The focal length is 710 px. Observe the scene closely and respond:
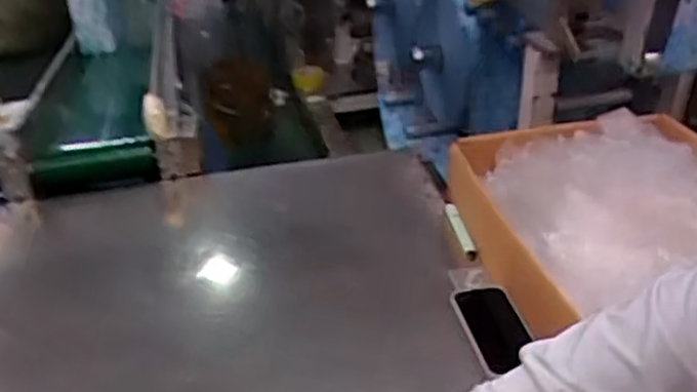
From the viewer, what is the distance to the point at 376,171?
1201 millimetres

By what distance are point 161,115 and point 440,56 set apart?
1.425 meters

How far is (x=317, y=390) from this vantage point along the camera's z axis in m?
1.442

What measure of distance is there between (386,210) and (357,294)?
0.506 ft

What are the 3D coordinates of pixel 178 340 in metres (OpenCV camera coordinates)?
(-0.336, 0.285, 1.406)

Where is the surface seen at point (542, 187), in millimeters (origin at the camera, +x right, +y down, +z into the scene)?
(299, -13, 1094)

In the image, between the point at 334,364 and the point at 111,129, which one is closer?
the point at 334,364

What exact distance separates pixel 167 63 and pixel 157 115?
627 mm

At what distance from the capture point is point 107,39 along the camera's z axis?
6.585 ft

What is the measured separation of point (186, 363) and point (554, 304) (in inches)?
28.68

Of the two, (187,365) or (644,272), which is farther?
(187,365)

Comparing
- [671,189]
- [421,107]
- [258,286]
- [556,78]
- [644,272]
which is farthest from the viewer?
[421,107]

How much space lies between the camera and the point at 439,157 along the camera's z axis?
290.3 cm

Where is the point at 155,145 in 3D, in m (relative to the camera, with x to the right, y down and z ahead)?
(-0.343, -0.090, 1.260)

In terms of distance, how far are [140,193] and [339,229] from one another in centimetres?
38.1

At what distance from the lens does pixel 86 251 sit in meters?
1.309

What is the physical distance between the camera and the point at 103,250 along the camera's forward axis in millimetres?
1327

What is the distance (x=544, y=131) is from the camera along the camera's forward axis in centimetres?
121.7

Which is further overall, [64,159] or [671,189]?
[64,159]

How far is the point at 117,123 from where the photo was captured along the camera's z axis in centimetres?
216.7

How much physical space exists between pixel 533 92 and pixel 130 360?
101.8 cm

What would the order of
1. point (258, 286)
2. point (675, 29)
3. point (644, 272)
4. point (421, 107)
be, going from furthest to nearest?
point (421, 107) → point (258, 286) → point (675, 29) → point (644, 272)

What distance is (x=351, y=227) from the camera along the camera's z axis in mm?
1173
